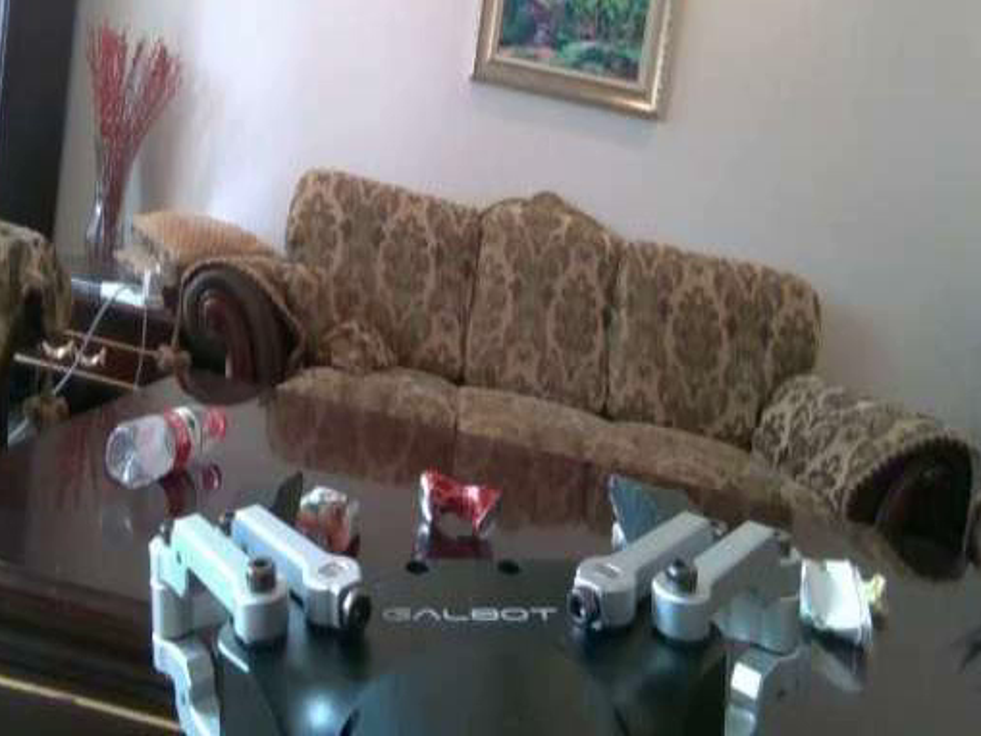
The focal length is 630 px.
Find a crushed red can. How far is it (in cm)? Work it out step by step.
Pixel: (442, 496)
Opposite edges: (418, 494), (495, 512)
Size in pixels = sqrt((495 - 418)^2 + (512 - 494)^2) = 79 px
True size ≈ 10.5 cm
Depth = focal length * true size / size in pixels = 630 * 10.5 / 79 = 83.7 cm
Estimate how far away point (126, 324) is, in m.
1.923
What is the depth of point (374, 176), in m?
2.688
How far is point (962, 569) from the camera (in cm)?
116.6
